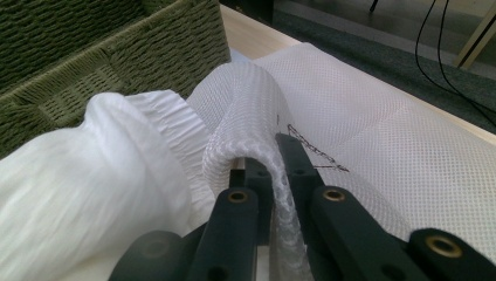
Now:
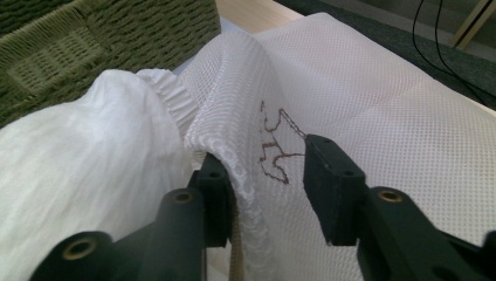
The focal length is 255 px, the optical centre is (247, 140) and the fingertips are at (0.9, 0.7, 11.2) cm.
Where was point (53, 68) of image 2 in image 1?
[77, 102]
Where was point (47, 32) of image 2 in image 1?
[75, 70]
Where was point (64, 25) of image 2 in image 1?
[91, 63]
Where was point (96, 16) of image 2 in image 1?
[119, 55]
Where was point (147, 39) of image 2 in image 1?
[163, 72]
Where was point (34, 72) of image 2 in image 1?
[60, 106]
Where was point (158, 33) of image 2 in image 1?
[173, 66]
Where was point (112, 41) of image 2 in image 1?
[132, 76]
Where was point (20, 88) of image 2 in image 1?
[48, 121]
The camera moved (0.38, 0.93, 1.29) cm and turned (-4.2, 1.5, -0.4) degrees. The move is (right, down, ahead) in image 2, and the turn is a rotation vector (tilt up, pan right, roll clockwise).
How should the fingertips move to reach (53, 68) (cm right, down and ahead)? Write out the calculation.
In image 1: (77, 102)
Lens distortion: small
Corrected for the turn = (77, 102) rotated by (4.2, -1.5, 0.4) degrees = (65, 81)
Disparity in y = 81 - 68 = 13 px
Pixels from centre = 81 - 140 = -59 px
Depth = (focal length * move down - pixels from centre * move ahead) / disparity = (255 * 0.93 - (-59) * 1.29) / 13 = (237.15 - (-76.11)) / 13 = 313.26 / 13 = 24.1 cm
Right of the camera ≈ -18.6 cm
Down from the camera ≈ -6.8 cm
Offset = (right, down, depth) - fingertips = (-18.6, -6.8, 24.1) - (0.9, 0.7, 11.2) = (-19.5, -7.5, 12.9) cm
If I closed now, would that point be between the fingertips? no
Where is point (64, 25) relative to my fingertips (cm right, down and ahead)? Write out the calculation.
In image 1: (91, 63)
Lens distortion: small
Corrected for the turn = (91, 63) rotated by (4.2, -1.5, 0.4) degrees = (78, 39)
Disparity in x = 78 - 64 = 14 px
Pixels from centre = 78 - 247 = -169 px
Depth = (focal length * move right - pixels from centre * move ahead) / disparity = (255 * 0.38 - (-169) * 1.29) / 14 = (96.9 - (-218.01)) / 14 = 314.91 / 14 = 22.5 cm
Right of the camera ≈ -16.3 cm
Down from the camera ≈ -10.3 cm
Offset = (right, down, depth) - fingertips = (-16.3, -10.3, 22.5) - (0.9, 0.7, 11.2) = (-17.2, -11.0, 11.3) cm
If I closed now, would that point be between the fingertips? no
